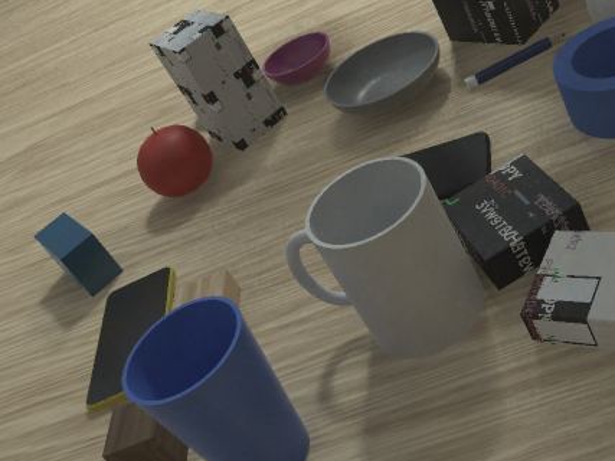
| the box at (219, 78) distance to camera | 893 mm |
| the spot at (183, 72) depth | 896 mm |
| farther from camera (the bowl at (383, 74) vs the spot at (440, 216)) | the bowl at (383, 74) |
| estimated depth of the spot at (601, 87) | 629 mm |
| nearer the camera, the spot at (501, 254) or the spot at (514, 58) | the spot at (501, 254) |
| Distance (the box at (219, 78), the bowl at (383, 74)) | 173 mm |
| range to the spot at (563, 10) | 835 mm |
| measured distance the spot at (440, 216) to the spot at (601, 87) | 188 mm |
